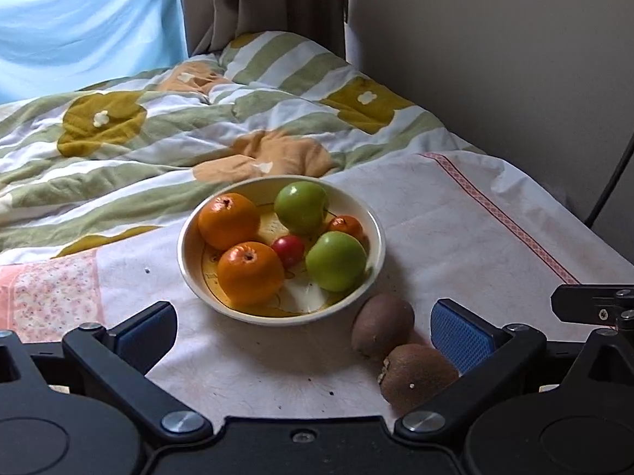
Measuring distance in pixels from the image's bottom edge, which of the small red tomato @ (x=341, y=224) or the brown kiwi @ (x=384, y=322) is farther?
The small red tomato
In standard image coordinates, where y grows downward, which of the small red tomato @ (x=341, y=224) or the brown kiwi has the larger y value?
The brown kiwi
